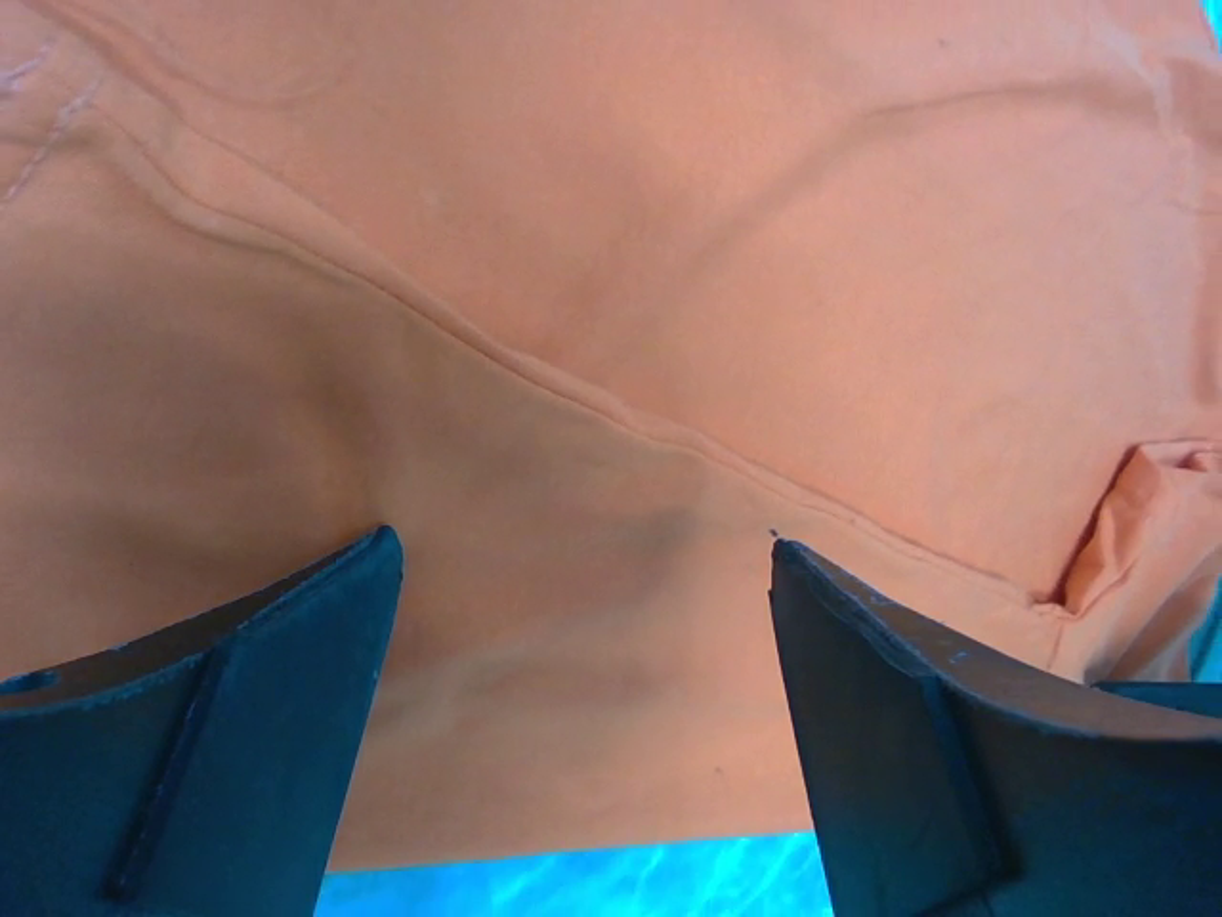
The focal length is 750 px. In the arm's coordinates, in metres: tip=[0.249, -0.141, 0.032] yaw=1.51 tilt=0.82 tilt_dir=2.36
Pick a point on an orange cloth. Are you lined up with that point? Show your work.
Orange cloth: at (587, 295)
Going straight down, the gripper lands at: (519, 515)
Error right in the picture ≈ 0.017 m
Error up in the picture ≈ 0.048 m
Picture right, in the arm's axes = (cos(yaw), sin(yaw)) = (cos(1.51), sin(1.51)) = (0.061, 0.998)
Picture up, in the arm's axes = (-sin(yaw), cos(yaw)) = (-0.998, 0.061)
Move = error right × picture right + error up × picture up = 0.017 × (0.061, 0.998) + 0.048 × (-0.998, 0.061) = (-0.047, 0.020) m
Goal = tip + move = (0.249, -0.141) + (-0.047, 0.020) = (0.202, -0.121) m
Distance to move = √((-0.047)² + 0.020²) = 0.051 m
Lined up (within 0.02 m)? 0.051 ≥ 0.02, so no
